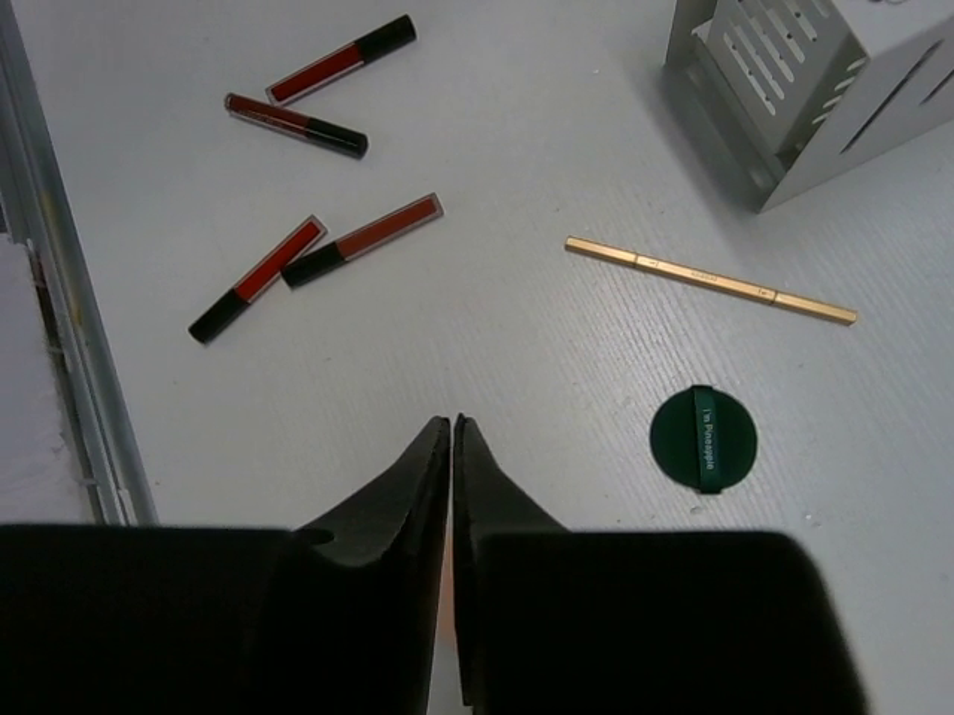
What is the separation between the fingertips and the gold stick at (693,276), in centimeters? Close to 21.3 cm.
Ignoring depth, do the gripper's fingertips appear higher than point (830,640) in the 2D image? Yes.
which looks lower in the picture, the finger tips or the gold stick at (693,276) In the picture, the finger tips appear lower than the gold stick at (693,276).
